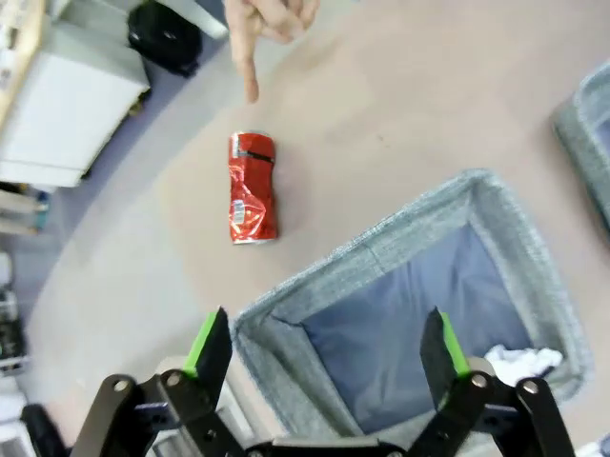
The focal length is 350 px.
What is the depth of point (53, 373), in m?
2.503
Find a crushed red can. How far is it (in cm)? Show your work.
Location: (253, 223)
Endpoints: (252, 131), (253, 243)
Apparent size = √((253 - 252)² + (243 - 131)²) = 112 px
True size ≈ 12.3 cm
Depth = focal length · true size / apparent size = 350 · 12.3 / 112 = 38.4 cm
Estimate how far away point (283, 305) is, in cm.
36.8
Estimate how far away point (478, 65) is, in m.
0.303
